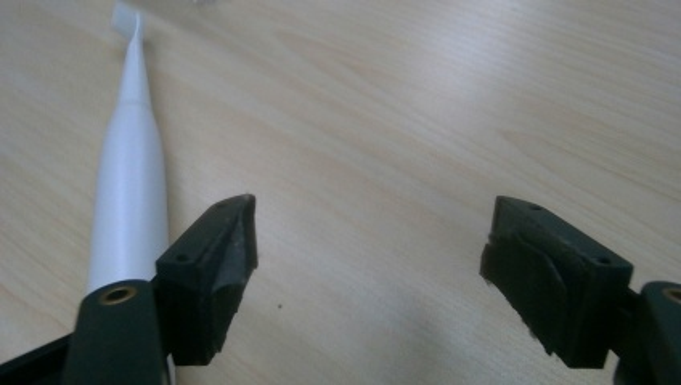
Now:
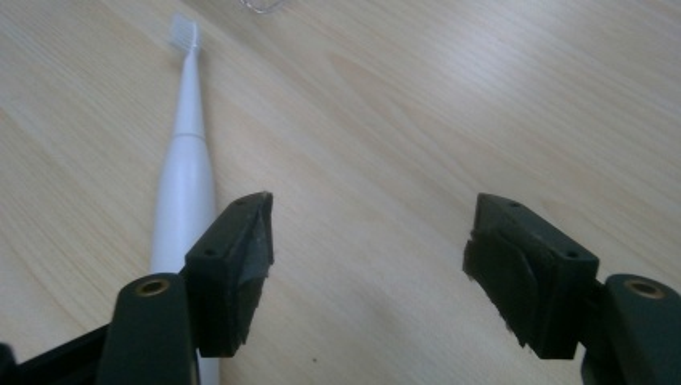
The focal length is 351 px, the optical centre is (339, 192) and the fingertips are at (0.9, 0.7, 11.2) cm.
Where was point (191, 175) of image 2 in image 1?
[137, 142]
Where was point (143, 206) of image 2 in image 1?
[89, 180]
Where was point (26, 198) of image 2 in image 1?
out of view
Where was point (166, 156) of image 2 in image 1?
[109, 124]
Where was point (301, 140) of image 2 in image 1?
[253, 106]
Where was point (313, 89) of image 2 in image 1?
[262, 61]
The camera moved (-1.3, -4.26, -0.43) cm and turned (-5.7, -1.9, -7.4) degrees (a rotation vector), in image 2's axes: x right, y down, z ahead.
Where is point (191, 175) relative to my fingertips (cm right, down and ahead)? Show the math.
Same point in image 1: (137, 142)
Lens distortion: small
With the camera's turn undone = (137, 142) rotated by (5.7, 1.9, 7.4) degrees = (158, 82)
Disparity in y = 82 − 175 = -93 px
Pixels from centre = 82 − 192 = -110 px
Depth = (focal length × move down − pixels from centre × move ahead) / disparity = (351 × (-4.26) − (-110) × (-0.43)) / (-93) = (-1495.26 − 47.3) / (-93) = -1542.56 / (-93) = 16.6 cm
Right of the camera = (x − centre x) × depth / focal length = (191 − 339) × 16.6 / 351 = -7.0 cm
Down from the camera = (y − centre y) × depth / focal length = (175 − 192) × 16.6 / 351 = -0.8 cm
From the fingertips = (right, down, depth) − fingertips = (-7.0, -0.8, 16.6) − (0.9, 0.7, 11.2) = (-7.9, -1.5, 5.4) cm
If I closed now, would that point be between the fingertips? no
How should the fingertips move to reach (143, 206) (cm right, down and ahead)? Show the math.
Same point in image 1: (89, 180)
Lens distortion: small
With the camera's turn undone = (89, 180) rotated by (5.7, 1.9, 7.4) degrees = (109, 114)
Disparity in y = 114 − 206 = -92 px
Pixels from centre = 114 − 192 = -78 px
Depth = (focal length × move down − pixels from centre × move ahead) / disparity = (351 × (-4.26) − (-78) × (-0.43)) / (-92) = (-1495.26 − 33.54) / (-92) = -1528.8 / (-92) = 16.6 cm
Right of the camera = (x − centre x) × depth / focal length = (143 − 339) × 16.6 / 351 = -9.3 cm
Down from the camera = (y − centre y) × depth / focal length = (206 − 192) × 16.6 / 351 = 0.7 cm
From the fingertips = (right, down, depth) − fingertips = (-9.3, 0.7, 16.6) − (0.9, 0.7, 11.2) = (-10.2, 0.0, 5.4) cm
If I closed now, would that point be between the fingertips? no
